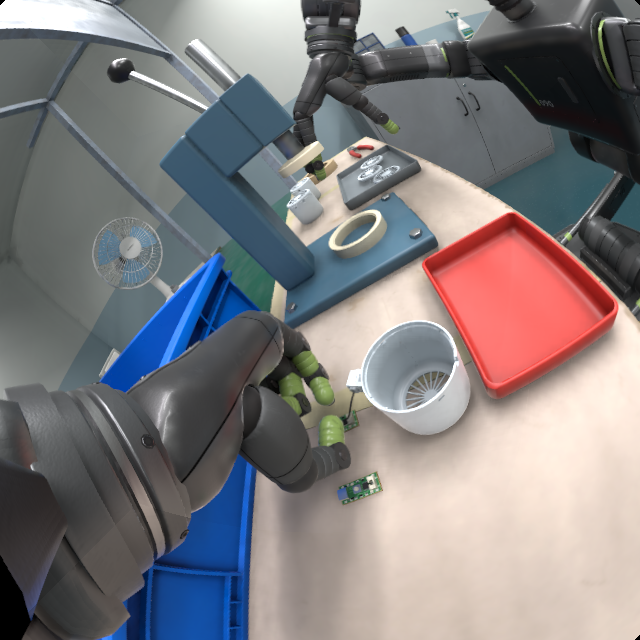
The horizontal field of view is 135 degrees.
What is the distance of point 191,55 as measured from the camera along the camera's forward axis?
14.8cm

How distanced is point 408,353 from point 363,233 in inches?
7.60

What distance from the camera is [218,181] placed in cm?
23.2

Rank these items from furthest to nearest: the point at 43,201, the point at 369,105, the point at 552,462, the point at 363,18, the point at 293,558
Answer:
the point at 43,201
the point at 363,18
the point at 369,105
the point at 293,558
the point at 552,462

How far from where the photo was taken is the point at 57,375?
204.2 cm

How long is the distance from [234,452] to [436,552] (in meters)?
0.120

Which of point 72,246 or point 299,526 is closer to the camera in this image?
point 299,526

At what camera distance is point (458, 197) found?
10.46 inches

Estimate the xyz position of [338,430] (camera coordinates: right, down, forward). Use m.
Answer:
(0.011, 0.066, 0.153)

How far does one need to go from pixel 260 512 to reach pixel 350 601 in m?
0.104

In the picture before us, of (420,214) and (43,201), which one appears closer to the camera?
(420,214)

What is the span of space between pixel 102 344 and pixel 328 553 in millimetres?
3930

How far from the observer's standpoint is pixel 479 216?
226mm

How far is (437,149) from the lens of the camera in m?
1.233

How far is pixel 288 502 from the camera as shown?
17.0 centimetres

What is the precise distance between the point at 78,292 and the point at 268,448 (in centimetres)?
356.0

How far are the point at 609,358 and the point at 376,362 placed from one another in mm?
149

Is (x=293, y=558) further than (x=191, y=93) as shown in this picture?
No

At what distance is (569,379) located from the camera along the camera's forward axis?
104 millimetres

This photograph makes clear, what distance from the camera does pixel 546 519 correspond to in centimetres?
7.2

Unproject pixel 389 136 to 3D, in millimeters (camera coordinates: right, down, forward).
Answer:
(376, -994, 1200)

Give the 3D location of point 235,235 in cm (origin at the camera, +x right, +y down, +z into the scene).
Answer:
(-9.2, -9.2, 27.5)

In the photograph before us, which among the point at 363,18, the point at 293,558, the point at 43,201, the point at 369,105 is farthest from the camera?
the point at 43,201
